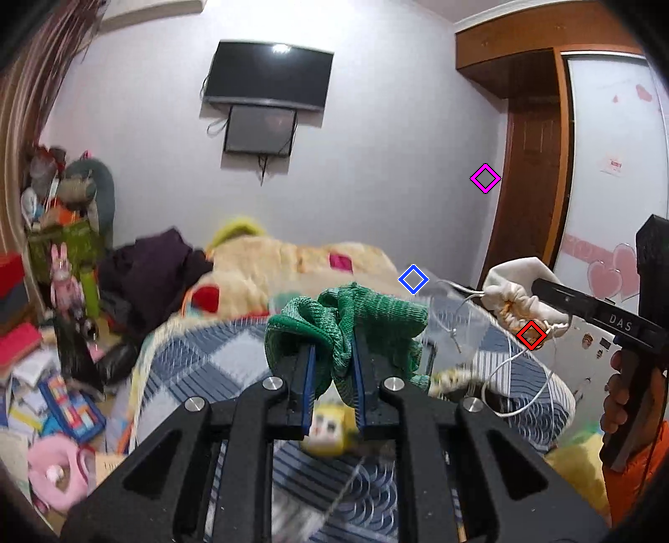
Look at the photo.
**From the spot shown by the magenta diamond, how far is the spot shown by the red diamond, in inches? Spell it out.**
Ninety-four inches.

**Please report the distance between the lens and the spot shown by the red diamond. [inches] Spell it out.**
Six inches.

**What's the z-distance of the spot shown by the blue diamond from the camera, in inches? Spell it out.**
Seventeen inches.

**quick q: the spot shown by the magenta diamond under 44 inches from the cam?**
No.

